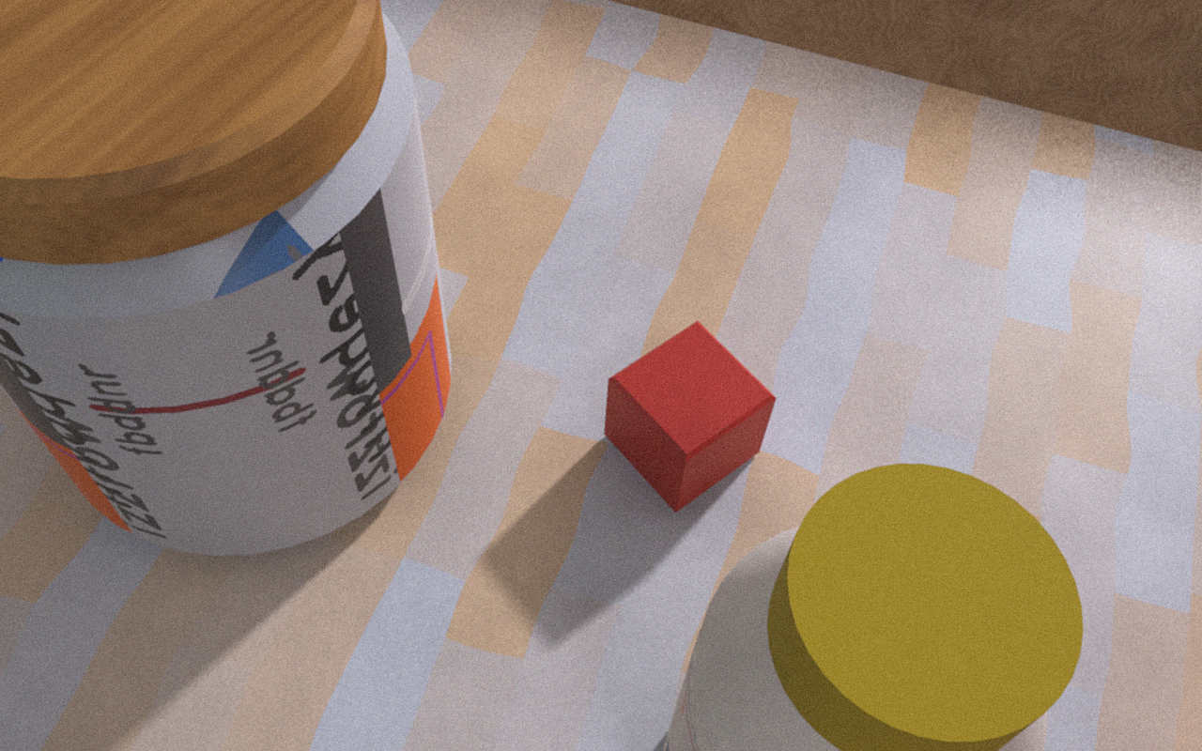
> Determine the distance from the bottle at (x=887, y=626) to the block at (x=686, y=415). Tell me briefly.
approx 3.7 inches
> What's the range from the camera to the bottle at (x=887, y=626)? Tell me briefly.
Around 4.4 inches.
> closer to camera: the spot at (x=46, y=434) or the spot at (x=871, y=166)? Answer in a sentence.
The spot at (x=46, y=434) is closest.
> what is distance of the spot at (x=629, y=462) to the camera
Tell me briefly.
About 8.7 inches from the camera.
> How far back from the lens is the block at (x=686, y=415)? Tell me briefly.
8.0 inches or so.
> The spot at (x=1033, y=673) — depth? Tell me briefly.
4.3 inches from the camera.
